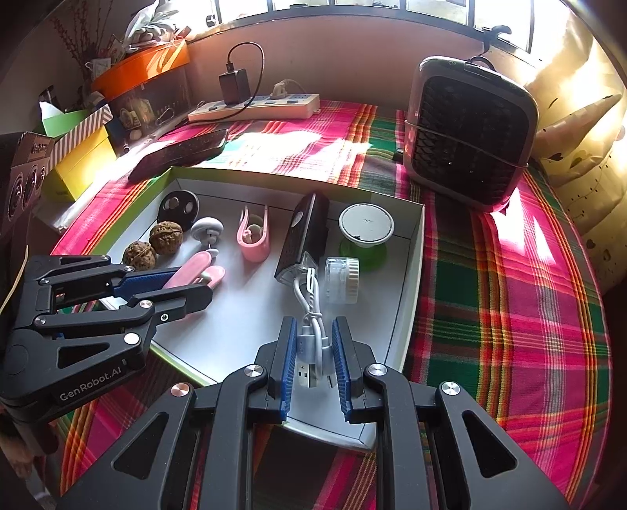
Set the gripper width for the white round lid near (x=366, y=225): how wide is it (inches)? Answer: 1.3 inches
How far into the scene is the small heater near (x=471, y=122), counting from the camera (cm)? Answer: 13.5 centimetres
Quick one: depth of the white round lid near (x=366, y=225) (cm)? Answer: 14.0 centimetres
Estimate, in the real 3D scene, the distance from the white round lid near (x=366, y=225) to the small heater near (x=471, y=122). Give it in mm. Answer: 128 millimetres
